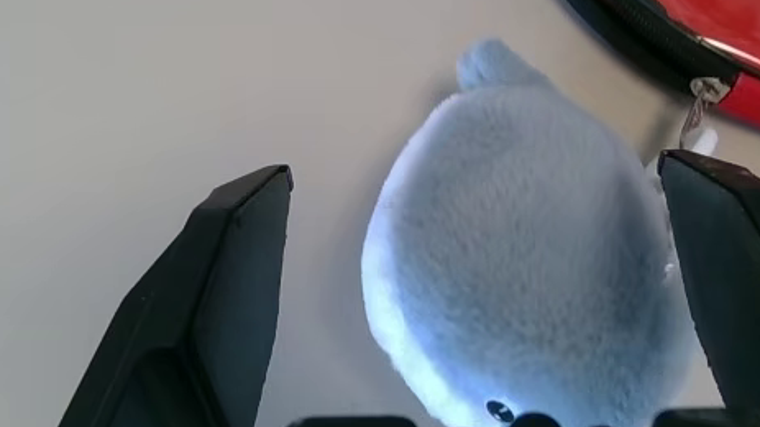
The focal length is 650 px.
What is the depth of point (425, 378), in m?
0.132
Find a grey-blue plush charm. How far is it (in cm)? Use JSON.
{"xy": [522, 278], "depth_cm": 13.2}
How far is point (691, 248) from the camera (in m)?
0.109
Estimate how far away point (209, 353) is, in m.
0.083
